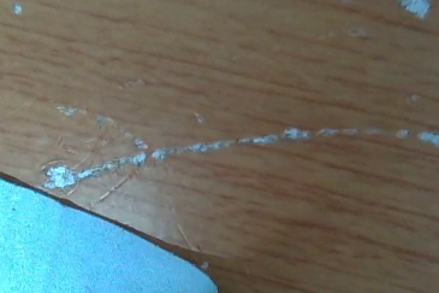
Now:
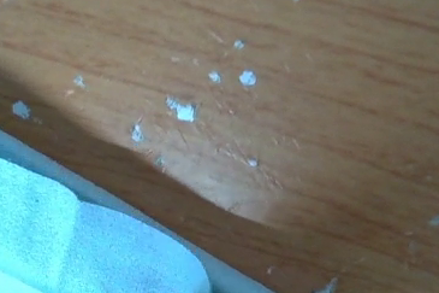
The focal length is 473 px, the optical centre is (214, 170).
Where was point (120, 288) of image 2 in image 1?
moved
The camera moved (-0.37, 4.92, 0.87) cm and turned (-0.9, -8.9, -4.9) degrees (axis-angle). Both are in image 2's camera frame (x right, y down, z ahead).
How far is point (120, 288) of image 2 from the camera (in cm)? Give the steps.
Same point in image 1: it moved, so can't triangulate
Estimated depth ≈ 10.2 cm
